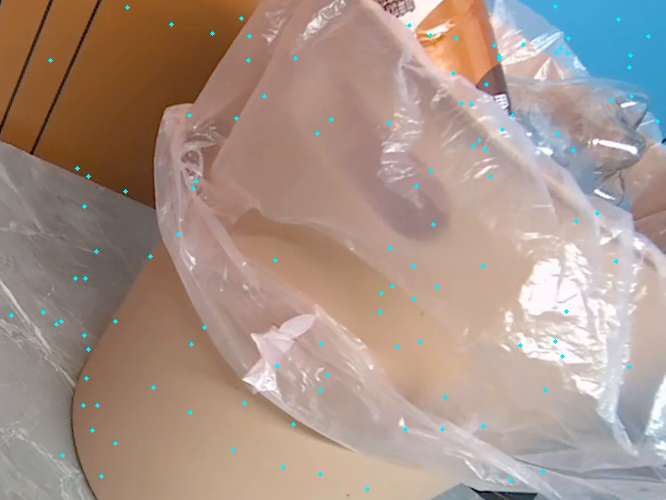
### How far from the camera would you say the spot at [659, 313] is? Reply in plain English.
It's about 0.240 m away.

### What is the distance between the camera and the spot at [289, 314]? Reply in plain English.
I'd estimate 0.280 m.

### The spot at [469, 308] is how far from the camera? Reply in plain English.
The spot at [469, 308] sits about 0.229 m away.

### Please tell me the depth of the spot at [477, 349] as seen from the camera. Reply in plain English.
0.231 m from the camera.

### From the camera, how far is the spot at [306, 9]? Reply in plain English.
About 0.274 m from the camera.

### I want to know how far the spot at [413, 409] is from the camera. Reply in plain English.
0.265 m from the camera.

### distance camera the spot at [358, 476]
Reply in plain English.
The spot at [358, 476] sits about 0.319 m away.

